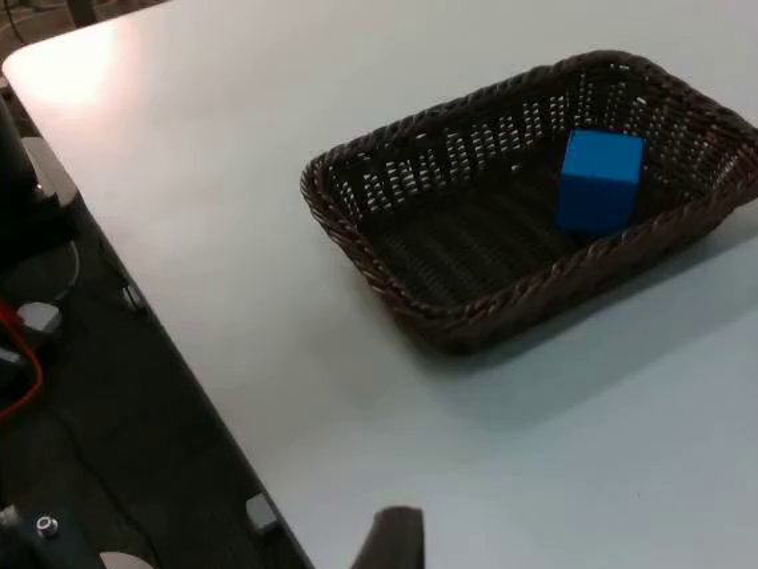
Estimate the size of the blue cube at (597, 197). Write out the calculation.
Physical size: about 7.0 cm
Opposite edges: (592, 235), (606, 133)
Size in pixels = sqrt((606 - 592)^2 + (235 - 133)^2) = 103 px
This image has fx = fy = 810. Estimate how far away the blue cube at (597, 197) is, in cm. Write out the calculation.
Distance from the camera = focal length * physical size / size in pixels = 810 * 7.0 / 103 = 55.0 cm
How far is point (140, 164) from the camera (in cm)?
67.8
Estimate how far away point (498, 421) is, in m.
0.482
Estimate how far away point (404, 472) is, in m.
0.460
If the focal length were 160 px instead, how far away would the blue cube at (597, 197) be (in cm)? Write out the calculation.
Distance from the camera = focal length * physical size / size in pixels = 160 * 7.0 / 103 = 10.9 cm
